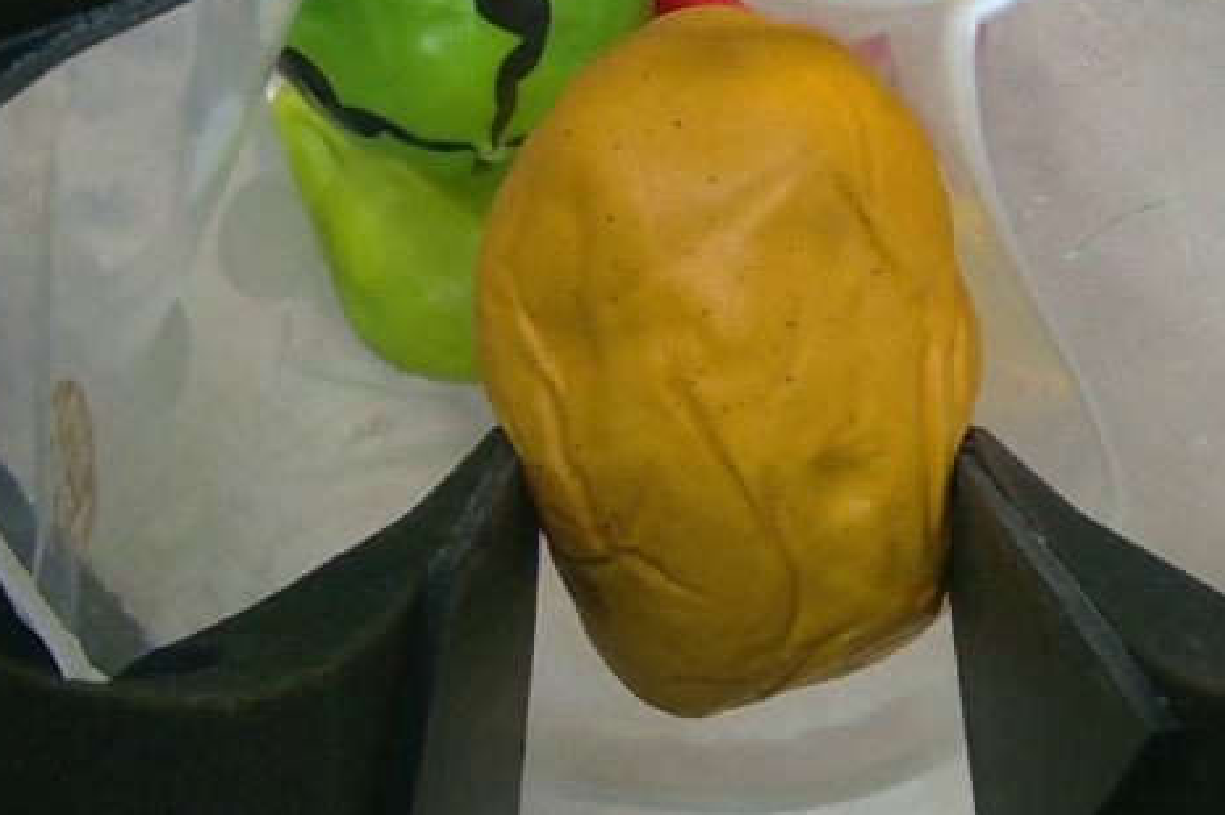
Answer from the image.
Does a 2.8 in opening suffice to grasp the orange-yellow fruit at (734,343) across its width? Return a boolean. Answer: True
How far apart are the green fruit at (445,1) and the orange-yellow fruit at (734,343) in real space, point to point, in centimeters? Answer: 11 cm
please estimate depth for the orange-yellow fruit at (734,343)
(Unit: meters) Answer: 0.12 m
